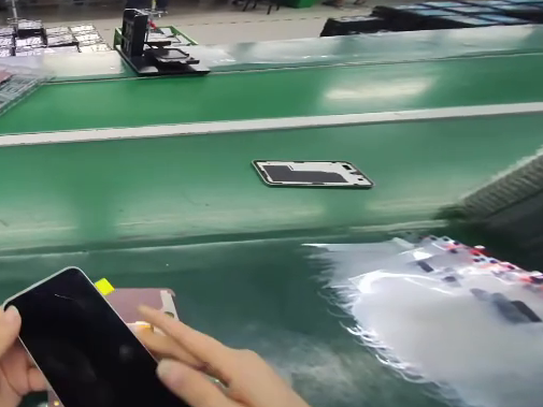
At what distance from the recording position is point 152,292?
433 millimetres

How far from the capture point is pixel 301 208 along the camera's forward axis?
2.099 feet

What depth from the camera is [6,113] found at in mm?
579

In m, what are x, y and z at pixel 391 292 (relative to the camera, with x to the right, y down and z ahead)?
(0.106, 0.121, 0.546)

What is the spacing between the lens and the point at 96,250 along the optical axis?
0.442m

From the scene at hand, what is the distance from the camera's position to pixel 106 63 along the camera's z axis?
0.883 metres

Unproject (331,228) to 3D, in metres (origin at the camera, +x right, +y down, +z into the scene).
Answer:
(0.072, 0.042, 0.631)

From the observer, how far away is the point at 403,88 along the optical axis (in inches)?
47.36

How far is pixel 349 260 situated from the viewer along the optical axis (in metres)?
0.579

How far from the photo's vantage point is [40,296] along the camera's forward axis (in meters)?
0.351

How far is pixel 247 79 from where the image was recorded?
982mm

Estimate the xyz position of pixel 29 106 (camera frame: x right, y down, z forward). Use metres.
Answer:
(-0.473, -0.270, 0.626)
